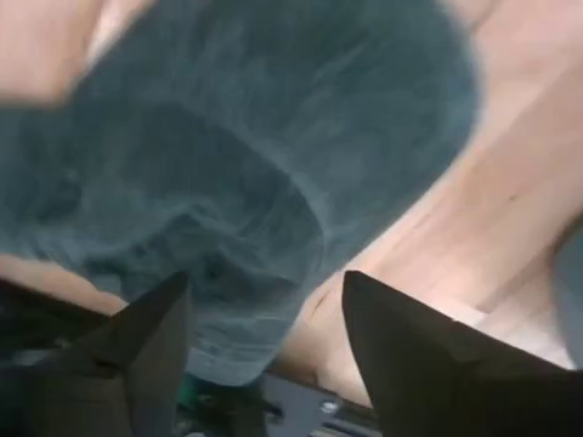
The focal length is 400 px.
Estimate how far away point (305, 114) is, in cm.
14.4
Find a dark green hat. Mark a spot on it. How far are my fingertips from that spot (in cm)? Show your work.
Where the fingertips would meet: pixel (272, 287), depth ≈ 10.9 cm
Dark green hat: pixel (211, 158), depth ≈ 14.8 cm
Ahead = object depth - fingertip depth = 14.8 - 10.9 = 3.9 cm
Right of the fingertips ≈ -1.9 cm
Down from the fingertips ≈ -4.2 cm
Straight-line distance = √(ahead² + right² + down²) = √(3.9² + (-1.9)² + (-4.2)²) = 6.0 cm
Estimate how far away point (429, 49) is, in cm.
14.2
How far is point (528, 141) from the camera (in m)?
0.19
